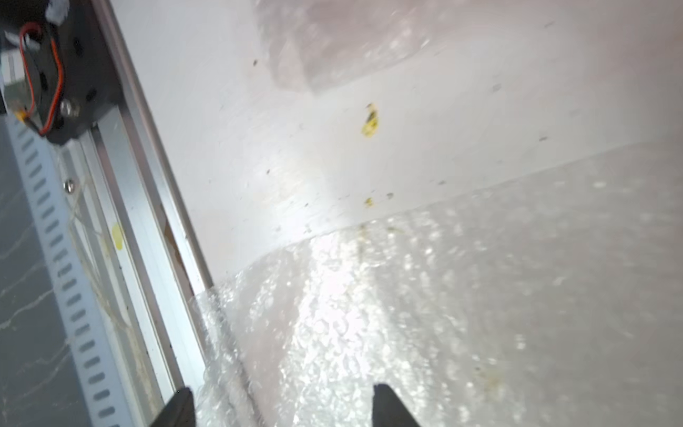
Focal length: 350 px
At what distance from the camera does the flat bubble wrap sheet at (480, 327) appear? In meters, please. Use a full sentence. Relative to the camera, the flat bubble wrap sheet at (480, 327) sits at a depth of 0.17 m.
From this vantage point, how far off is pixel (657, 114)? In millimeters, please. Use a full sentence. The estimated depth of pixel (657, 114) from the camera is 155 mm.
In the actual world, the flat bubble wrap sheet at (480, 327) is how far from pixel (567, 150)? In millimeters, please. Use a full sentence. Measured point to point, the flat bubble wrap sheet at (480, 327) and pixel (567, 150) are 79 mm apart.
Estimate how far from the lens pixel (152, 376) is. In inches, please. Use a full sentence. From the lens, pixel (152, 376) is about 8 in away.
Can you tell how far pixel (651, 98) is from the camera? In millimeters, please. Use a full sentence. From the lens, pixel (651, 98) is about 155 mm away.
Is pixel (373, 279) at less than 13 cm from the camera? no
